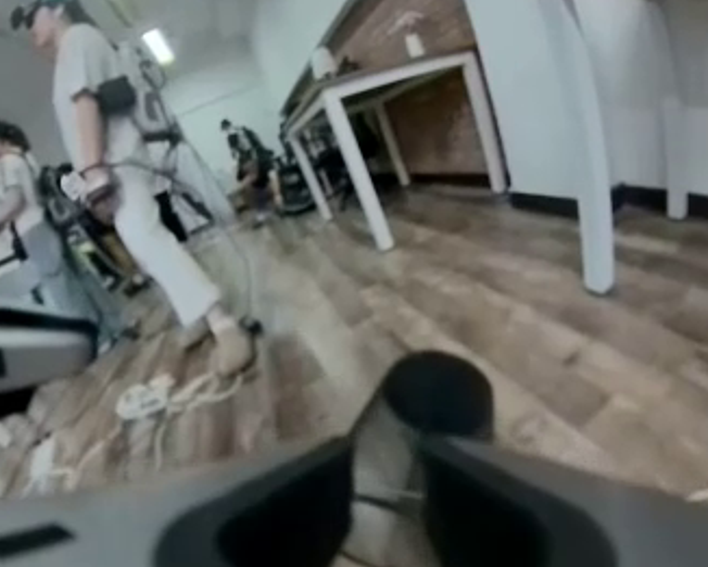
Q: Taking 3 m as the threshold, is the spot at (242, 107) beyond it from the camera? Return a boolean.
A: True
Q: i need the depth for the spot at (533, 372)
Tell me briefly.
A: 0.58 m or so.
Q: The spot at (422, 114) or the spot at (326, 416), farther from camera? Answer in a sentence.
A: The spot at (422, 114), it's more distant.
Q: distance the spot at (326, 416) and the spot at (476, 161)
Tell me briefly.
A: Looks like 1.61 m.
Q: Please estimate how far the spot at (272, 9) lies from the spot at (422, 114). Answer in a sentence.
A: It's about 2.78 m.
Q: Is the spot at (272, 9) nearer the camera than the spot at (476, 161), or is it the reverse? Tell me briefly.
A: Closer: the spot at (476, 161)
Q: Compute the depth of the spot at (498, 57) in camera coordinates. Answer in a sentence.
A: Its depth is about 0.97 m.
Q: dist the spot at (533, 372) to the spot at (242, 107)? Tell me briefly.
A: About 6.45 m, straight-line.
